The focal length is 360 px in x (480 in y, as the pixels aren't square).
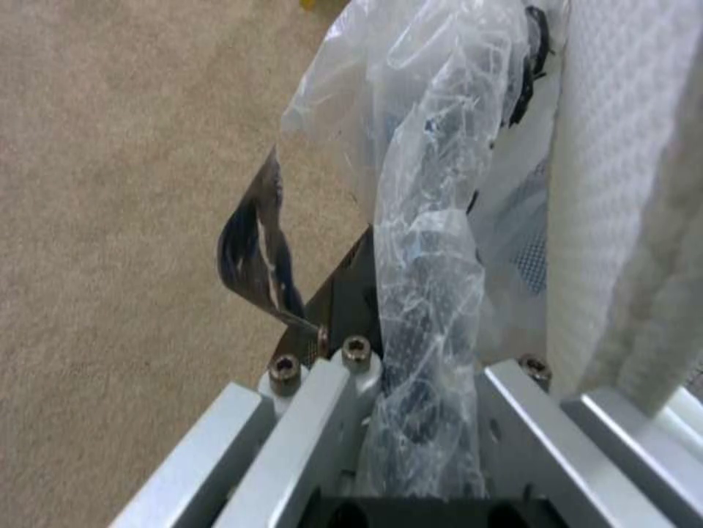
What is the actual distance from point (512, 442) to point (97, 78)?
658 mm

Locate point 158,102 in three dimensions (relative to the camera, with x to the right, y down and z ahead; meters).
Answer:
(-0.299, -0.189, 0.553)

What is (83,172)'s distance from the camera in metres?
0.47

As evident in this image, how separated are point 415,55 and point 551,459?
9.4 centimetres

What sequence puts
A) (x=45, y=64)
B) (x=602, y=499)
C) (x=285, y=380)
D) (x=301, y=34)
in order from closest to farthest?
(x=602, y=499), (x=285, y=380), (x=45, y=64), (x=301, y=34)

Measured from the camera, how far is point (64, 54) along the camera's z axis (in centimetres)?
52.9

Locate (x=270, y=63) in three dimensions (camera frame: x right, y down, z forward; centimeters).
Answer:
(-15.4, -28.6, 68.1)

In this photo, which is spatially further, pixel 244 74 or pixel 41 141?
pixel 244 74

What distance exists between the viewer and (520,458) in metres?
0.08

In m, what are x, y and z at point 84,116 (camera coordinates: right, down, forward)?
(-0.374, -0.156, 0.499)

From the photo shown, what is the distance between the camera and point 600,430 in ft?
0.25

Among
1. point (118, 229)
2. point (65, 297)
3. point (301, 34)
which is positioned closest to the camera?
point (65, 297)

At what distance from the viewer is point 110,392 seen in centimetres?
37.8

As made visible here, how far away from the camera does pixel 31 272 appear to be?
398 millimetres

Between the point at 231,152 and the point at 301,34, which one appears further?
the point at 301,34

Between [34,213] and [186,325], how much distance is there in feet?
0.67

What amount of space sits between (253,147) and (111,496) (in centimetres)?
39.8

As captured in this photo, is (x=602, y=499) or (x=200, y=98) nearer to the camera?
(x=602, y=499)

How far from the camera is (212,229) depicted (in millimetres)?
496

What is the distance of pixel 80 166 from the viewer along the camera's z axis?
18.38 inches

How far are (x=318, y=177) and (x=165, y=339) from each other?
0.991 feet

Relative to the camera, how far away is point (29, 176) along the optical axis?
440 millimetres

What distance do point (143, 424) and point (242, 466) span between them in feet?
1.22
